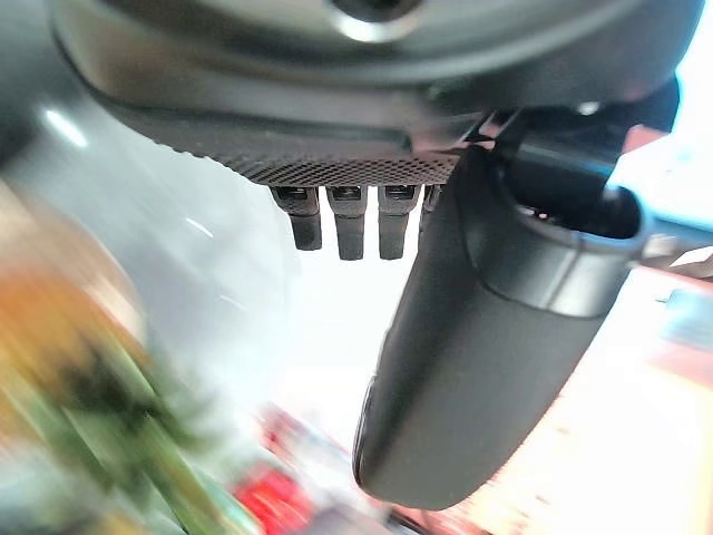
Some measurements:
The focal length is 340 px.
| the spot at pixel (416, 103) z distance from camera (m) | 0.048 |
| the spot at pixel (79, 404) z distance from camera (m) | 0.210 |
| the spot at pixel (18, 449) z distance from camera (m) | 0.163 |
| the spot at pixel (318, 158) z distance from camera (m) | 0.068 |
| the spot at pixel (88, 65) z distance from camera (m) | 0.045 |
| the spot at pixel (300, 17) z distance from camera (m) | 0.041 |
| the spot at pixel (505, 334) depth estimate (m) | 0.062 |
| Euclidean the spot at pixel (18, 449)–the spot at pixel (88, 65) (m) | 0.211 |
